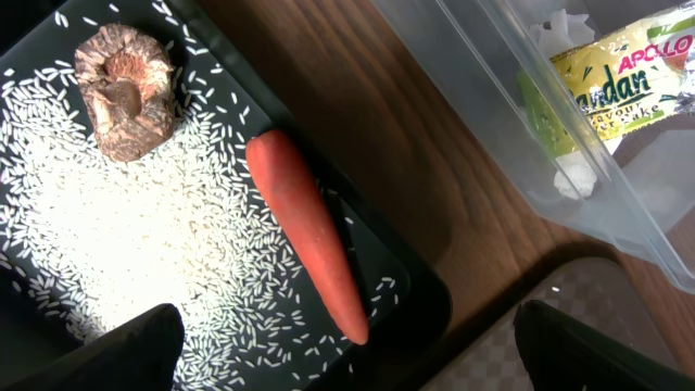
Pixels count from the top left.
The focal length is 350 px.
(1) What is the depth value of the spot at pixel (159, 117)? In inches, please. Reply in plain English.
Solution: The estimated depth of the spot at pixel (159, 117) from the camera is 6.5 in.
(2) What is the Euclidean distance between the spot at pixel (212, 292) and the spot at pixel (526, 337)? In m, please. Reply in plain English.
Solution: Going straight from the spot at pixel (212, 292) to the spot at pixel (526, 337) covers 0.176 m.
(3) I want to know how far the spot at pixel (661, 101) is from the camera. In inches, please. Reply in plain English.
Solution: In this image, the depth of the spot at pixel (661, 101) is roughly 7.1 in.
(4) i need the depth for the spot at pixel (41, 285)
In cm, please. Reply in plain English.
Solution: The camera is separated from the spot at pixel (41, 285) by 19.4 cm.
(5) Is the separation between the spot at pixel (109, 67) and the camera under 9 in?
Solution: yes
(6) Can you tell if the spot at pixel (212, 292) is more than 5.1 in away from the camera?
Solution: yes
